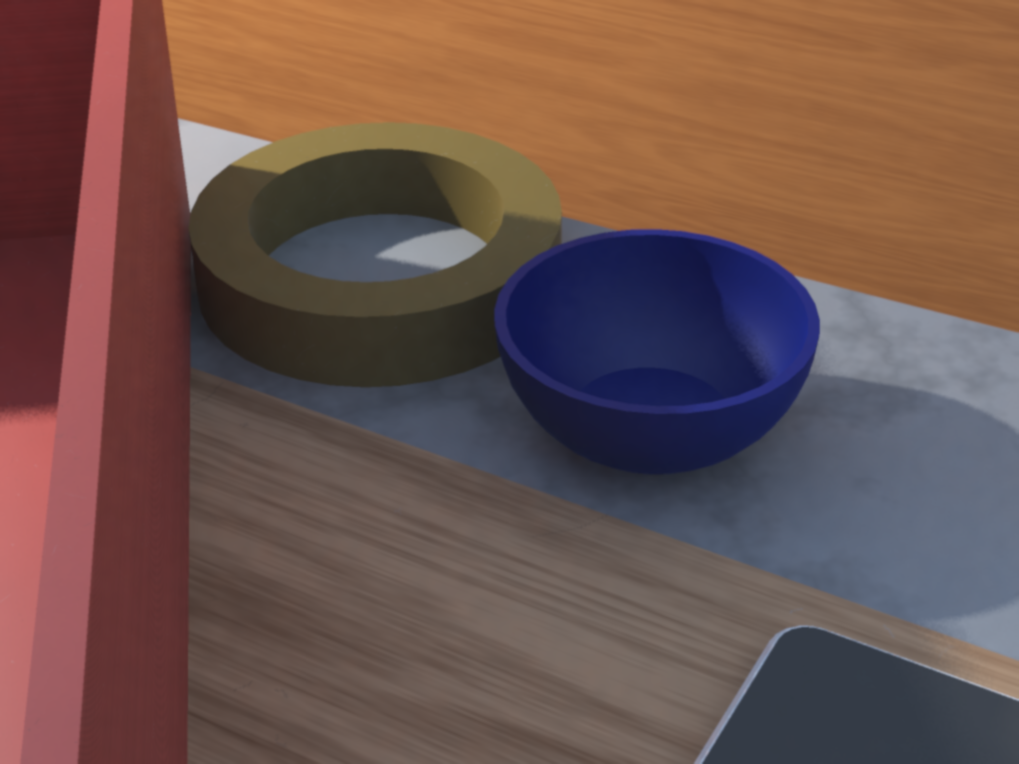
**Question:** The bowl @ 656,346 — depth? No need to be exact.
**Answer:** 50cm from the camera.

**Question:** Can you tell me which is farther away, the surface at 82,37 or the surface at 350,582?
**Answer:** The surface at 82,37 is farther.

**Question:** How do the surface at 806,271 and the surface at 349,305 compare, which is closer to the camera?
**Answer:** the surface at 349,305

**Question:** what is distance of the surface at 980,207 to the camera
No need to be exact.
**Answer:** Its depth is about 73cm.

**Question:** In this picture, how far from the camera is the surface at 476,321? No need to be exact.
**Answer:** Somewhere near 50cm.

